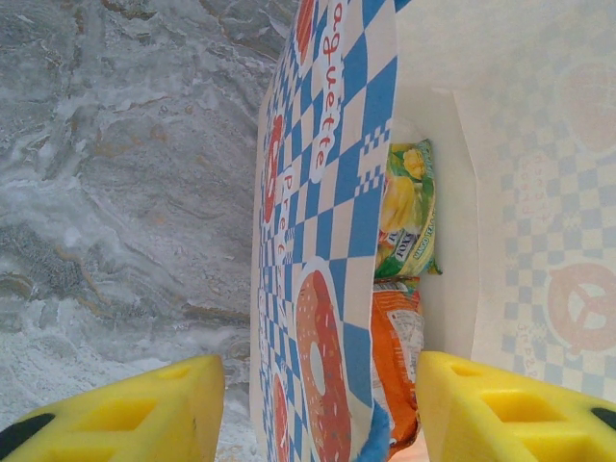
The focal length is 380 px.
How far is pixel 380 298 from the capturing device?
318 millimetres

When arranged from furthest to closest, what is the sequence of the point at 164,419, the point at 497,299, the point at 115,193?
the point at 115,193
the point at 497,299
the point at 164,419

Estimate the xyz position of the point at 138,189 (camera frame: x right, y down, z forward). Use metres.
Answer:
(-0.146, -0.035, 0.314)

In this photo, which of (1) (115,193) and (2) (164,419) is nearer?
(2) (164,419)

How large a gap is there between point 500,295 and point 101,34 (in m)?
0.391

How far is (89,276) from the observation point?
0.299 meters

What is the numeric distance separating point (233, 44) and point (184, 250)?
194 millimetres

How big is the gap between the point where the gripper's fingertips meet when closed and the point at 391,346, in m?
0.219

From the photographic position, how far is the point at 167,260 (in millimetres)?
314

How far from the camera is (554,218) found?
10.13 inches

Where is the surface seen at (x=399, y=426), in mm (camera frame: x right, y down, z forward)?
(64, 144, 276)

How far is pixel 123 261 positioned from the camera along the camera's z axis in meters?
0.306

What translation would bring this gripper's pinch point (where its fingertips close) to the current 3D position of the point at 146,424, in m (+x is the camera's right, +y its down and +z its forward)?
(-0.028, -0.004, -0.033)

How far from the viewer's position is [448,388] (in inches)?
2.83

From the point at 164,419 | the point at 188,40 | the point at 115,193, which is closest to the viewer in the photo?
the point at 164,419

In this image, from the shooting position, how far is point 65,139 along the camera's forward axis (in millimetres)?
304

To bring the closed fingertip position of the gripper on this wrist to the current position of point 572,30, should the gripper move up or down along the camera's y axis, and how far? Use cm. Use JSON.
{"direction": "up", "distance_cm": 14.7}

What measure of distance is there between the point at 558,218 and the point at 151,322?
31.4 centimetres

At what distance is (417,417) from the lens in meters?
0.285

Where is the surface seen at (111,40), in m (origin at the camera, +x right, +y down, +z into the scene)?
(-0.173, -0.163, 0.320)

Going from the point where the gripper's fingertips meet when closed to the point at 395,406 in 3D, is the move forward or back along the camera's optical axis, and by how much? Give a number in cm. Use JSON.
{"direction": "forward", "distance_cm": 19.1}

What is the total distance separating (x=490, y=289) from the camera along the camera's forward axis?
29.5 cm

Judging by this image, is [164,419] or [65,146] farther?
[65,146]

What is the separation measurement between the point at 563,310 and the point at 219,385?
23.5cm

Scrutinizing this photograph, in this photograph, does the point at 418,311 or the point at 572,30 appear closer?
the point at 572,30

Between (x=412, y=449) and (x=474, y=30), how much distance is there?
283 mm

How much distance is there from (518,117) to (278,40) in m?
0.224
